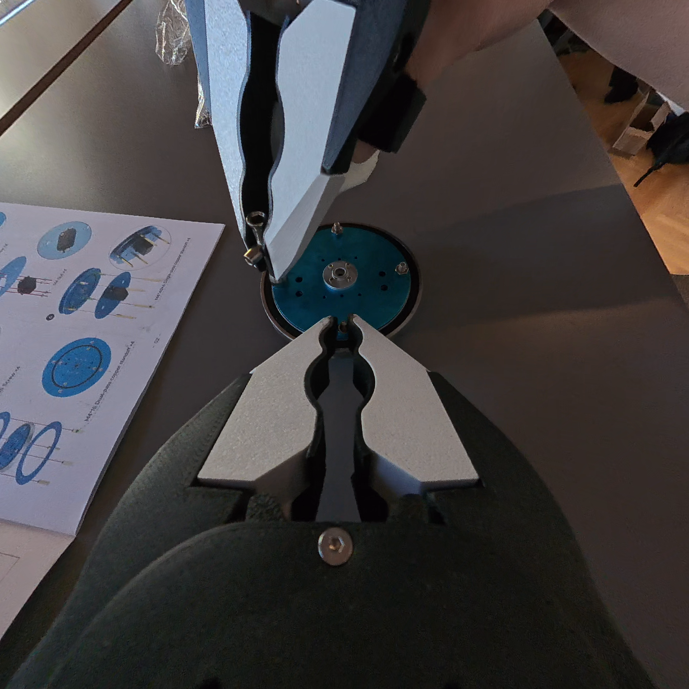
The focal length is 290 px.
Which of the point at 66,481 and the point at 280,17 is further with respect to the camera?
the point at 66,481

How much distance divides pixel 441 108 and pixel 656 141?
290.4cm

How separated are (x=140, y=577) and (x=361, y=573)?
36 mm

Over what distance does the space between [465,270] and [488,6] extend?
12.5cm

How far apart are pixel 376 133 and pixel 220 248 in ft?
0.495

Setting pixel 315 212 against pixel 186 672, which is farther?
pixel 315 212

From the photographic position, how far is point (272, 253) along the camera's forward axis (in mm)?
138

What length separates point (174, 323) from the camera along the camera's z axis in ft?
0.625

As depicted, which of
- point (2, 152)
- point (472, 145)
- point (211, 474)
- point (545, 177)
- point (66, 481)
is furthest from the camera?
point (2, 152)

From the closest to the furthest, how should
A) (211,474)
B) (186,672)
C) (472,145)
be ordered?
(186,672)
(211,474)
(472,145)

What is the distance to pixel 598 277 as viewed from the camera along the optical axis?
193 millimetres

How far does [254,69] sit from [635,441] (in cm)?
23.7

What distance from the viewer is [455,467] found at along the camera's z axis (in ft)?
0.219

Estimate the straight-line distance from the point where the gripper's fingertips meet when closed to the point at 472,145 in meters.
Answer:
0.229

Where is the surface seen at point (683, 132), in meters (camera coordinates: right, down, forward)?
(2.156, -1.350, 1.839)

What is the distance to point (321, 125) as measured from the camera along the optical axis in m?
0.097

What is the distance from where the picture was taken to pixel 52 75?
0.351m

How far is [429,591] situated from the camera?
0.147 ft

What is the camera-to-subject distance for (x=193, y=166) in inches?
10.33

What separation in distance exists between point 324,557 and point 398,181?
264 mm

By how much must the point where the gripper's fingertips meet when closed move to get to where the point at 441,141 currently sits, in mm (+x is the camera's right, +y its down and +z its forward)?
(89, -171, 111)

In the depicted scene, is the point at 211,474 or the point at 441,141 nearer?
the point at 211,474

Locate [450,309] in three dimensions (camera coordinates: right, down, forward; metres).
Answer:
(0.068, -0.023, 0.187)

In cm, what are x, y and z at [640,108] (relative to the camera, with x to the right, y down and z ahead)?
(200.4, -160.0, 195.7)

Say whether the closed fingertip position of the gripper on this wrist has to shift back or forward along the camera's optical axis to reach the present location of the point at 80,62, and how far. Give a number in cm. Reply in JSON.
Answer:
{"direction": "forward", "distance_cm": 20.8}

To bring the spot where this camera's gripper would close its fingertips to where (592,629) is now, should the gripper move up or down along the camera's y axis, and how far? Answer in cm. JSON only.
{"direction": "down", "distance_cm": 5.8}

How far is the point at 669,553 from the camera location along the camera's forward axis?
0.417 feet
